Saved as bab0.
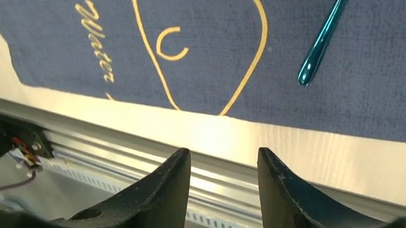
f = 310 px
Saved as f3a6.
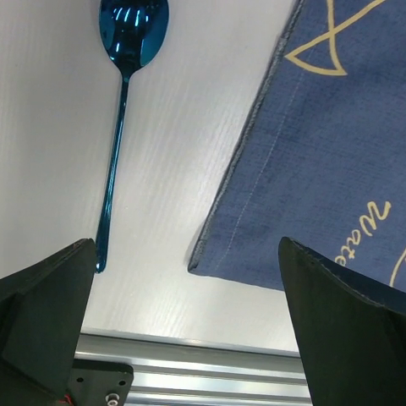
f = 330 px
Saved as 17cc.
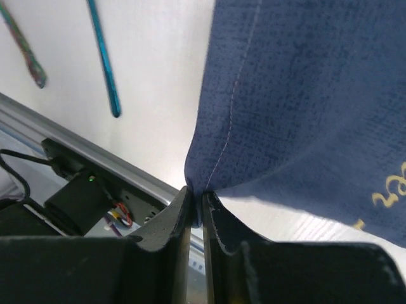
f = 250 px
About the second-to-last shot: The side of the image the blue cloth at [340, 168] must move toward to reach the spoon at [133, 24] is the left.
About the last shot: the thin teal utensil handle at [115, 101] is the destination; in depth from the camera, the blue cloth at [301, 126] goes farther
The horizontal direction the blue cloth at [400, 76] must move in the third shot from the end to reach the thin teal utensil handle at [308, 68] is left.
